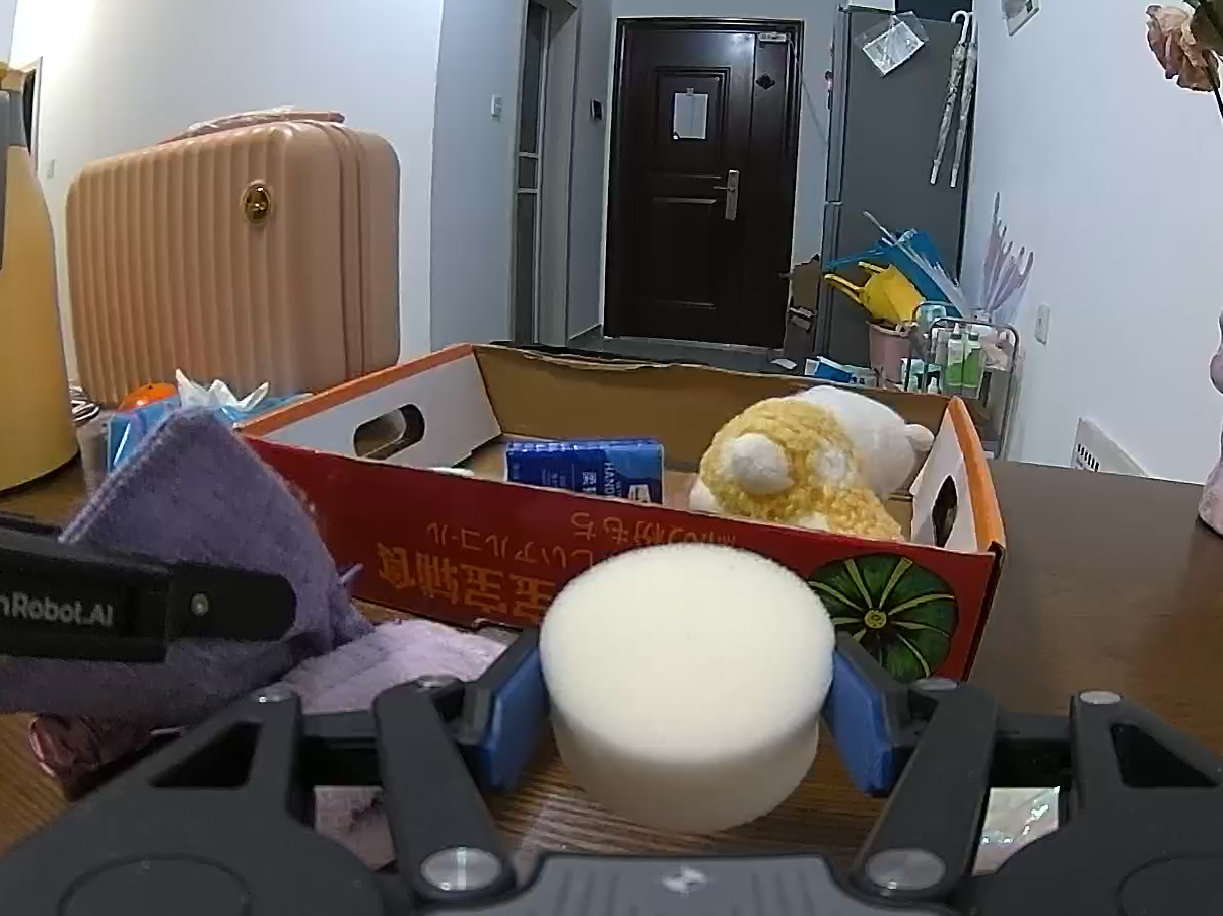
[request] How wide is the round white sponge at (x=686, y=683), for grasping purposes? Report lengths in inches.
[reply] 1.7 inches
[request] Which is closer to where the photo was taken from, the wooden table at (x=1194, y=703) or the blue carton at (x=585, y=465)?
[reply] the wooden table
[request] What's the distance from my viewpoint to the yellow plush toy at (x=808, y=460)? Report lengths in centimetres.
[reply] 26.6 centimetres
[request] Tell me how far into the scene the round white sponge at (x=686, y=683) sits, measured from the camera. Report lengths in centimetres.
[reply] 11.2 centimetres
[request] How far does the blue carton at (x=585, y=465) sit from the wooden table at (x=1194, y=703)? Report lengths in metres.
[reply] 0.294 metres
